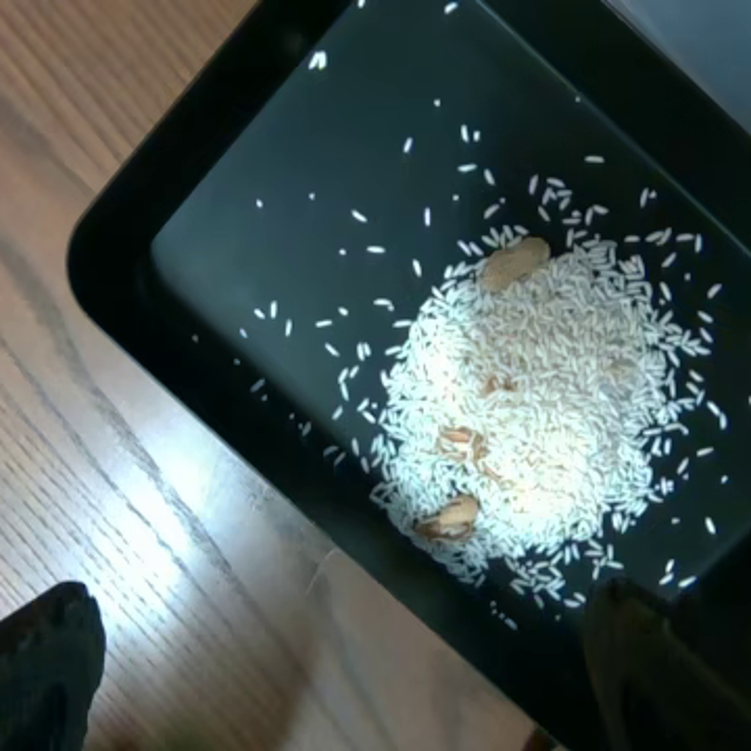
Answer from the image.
Does pointing the jaws straight at the black tray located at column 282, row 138 require an upward or a downward shift in the gripper camera image?
1) up
2) down
Answer: 1
How far in front of the end effector tip, along its axis, is the black tray?
1) 16.3 inches
2) 7.9 inches
Answer: 2
Measure the sideways offset of the black tray from the jaws.
1) 0.8 inches left
2) 0.8 inches right
Answer: 1
